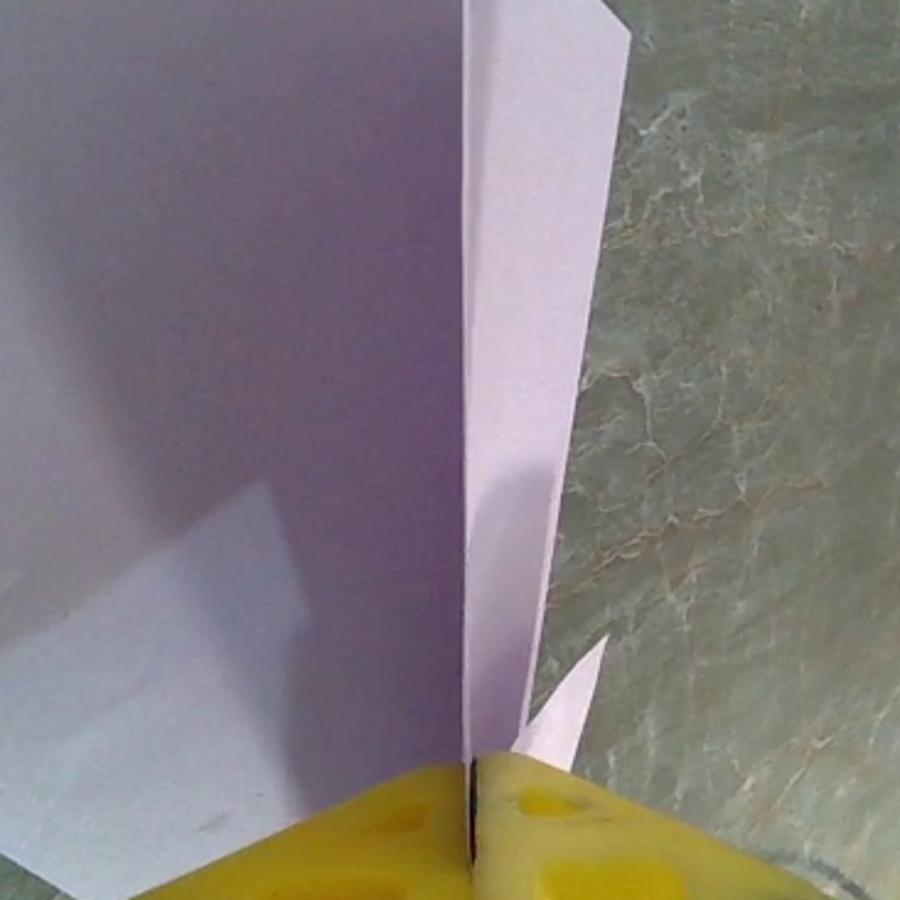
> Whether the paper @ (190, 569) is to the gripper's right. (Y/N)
N.
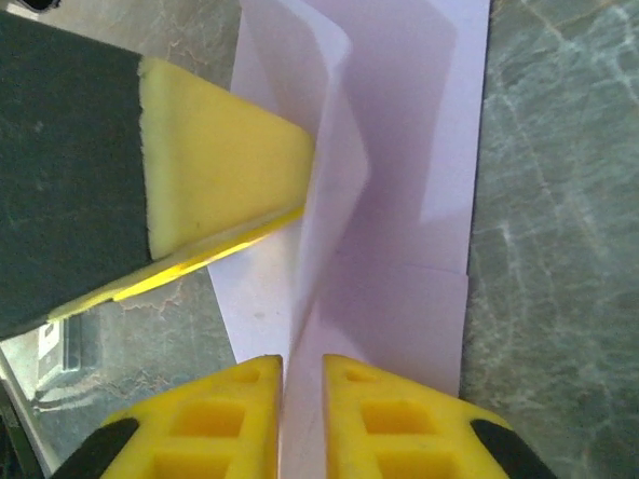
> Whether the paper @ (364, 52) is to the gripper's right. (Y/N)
Y.
